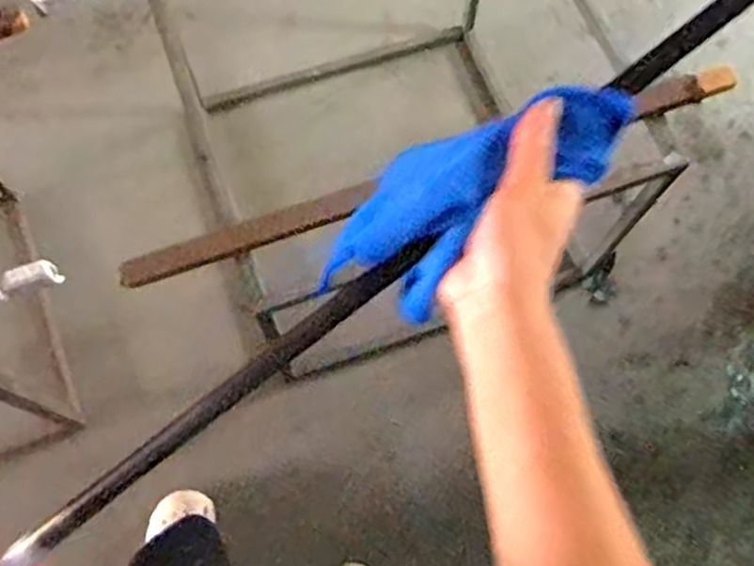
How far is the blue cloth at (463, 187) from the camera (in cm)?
42.5
